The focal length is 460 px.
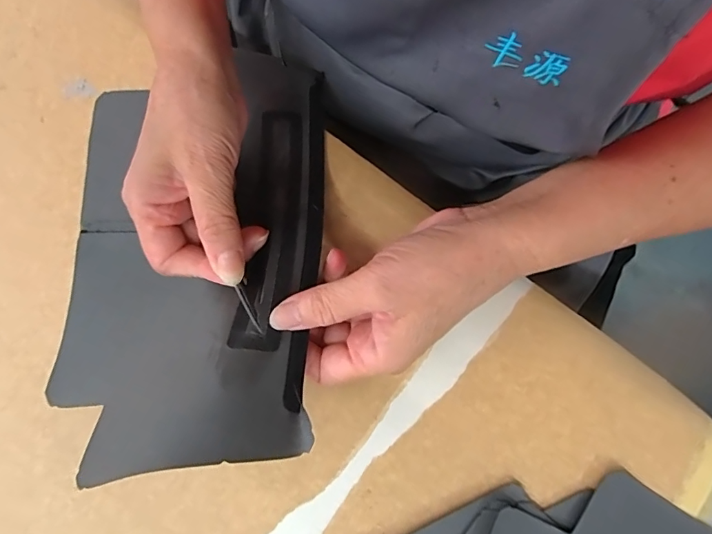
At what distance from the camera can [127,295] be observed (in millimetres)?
280

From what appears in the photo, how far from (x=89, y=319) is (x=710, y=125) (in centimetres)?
36.8

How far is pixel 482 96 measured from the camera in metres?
0.247

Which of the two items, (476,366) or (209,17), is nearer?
(209,17)

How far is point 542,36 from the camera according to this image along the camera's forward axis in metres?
0.208

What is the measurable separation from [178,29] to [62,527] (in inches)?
11.48

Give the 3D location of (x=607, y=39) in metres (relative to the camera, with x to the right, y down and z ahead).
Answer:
(0.104, -0.096, 0.194)

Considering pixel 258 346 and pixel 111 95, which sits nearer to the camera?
pixel 258 346

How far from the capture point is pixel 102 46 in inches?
12.45

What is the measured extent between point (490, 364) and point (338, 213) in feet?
0.445

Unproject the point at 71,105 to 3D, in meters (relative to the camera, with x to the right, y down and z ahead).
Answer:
(-0.205, -0.117, 0.306)

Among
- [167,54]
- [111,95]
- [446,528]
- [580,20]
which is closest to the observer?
[580,20]

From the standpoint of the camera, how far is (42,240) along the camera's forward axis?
28.9cm

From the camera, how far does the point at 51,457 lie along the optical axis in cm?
27.0

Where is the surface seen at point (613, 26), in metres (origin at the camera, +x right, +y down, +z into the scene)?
(0.104, -0.099, 0.189)

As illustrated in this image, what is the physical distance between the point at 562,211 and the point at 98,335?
0.272m

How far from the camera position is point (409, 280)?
218 mm

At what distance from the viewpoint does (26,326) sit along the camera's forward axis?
0.918ft

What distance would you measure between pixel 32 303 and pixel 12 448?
0.087 metres

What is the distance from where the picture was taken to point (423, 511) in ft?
0.920

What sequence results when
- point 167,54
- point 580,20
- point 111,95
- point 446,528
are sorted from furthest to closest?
point 111,95 > point 446,528 > point 167,54 > point 580,20

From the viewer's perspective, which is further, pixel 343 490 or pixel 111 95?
pixel 111 95

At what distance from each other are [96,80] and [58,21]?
5.9cm
